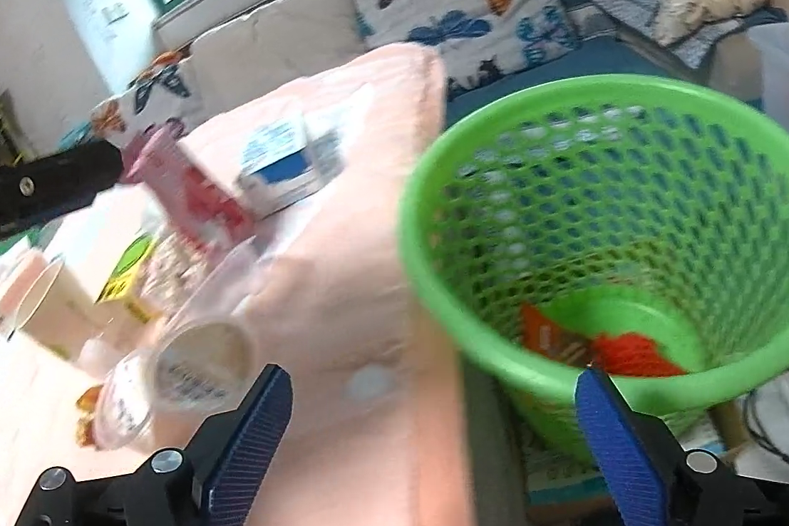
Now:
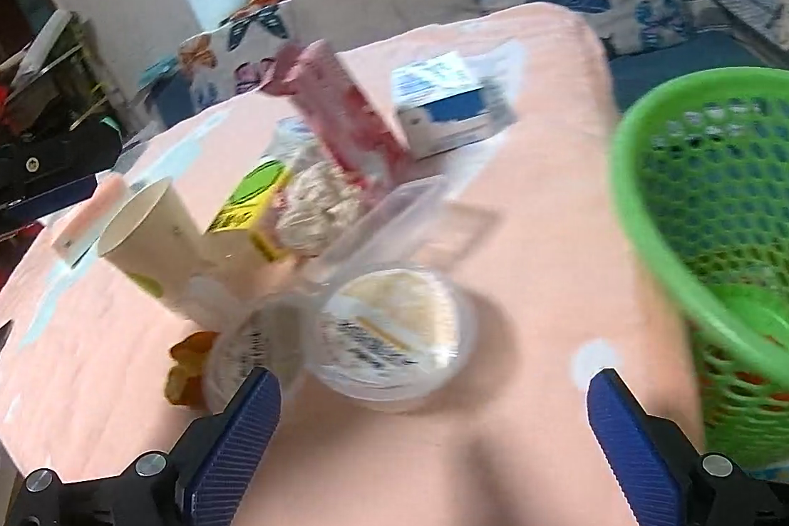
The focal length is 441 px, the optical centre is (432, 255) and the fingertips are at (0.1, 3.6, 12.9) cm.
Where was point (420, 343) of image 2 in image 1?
[230, 378]
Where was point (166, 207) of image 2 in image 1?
[61, 285]
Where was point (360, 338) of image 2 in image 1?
[184, 378]
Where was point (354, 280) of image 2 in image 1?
[181, 333]
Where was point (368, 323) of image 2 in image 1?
[190, 366]
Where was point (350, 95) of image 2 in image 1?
[188, 175]
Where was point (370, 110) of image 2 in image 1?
[209, 184]
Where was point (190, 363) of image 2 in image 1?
[88, 412]
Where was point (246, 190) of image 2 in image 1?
[124, 263]
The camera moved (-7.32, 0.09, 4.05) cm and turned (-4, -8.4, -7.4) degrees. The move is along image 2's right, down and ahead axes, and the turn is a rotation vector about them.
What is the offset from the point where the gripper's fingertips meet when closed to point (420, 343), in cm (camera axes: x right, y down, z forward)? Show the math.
Match in image 1: (230, 378)
Lens distortion: too large to triangulate
Estimated depth ≈ 17.3 cm
Right of the camera = (x - centre x) × depth / focal length = (420 - 432) × 17.3 / 441 = -0.5 cm
Down from the camera = (y - centre y) × depth / focal length = (343 - 255) × 17.3 / 441 = 3.5 cm
From the fingertips = (right, down, depth) - fingertips = (-0.5, 3.5, 17.3) - (0.1, 3.6, 12.9) = (-0.6, -0.1, 4.4) cm
Between the fingers? no
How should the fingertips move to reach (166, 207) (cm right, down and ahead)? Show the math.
Match in image 1: (61, 285)
Lens distortion: too large to triangulate
Estimated depth ≈ 23.9 cm
Right of the camera ≈ -16.7 cm
Down from the camera ≈ -3.0 cm
From the fingertips = (right, down, depth) - fingertips = (-16.7, -3.0, 23.9) - (0.1, 3.6, 12.9) = (-16.8, -6.6, 11.0) cm
Between the fingers? no
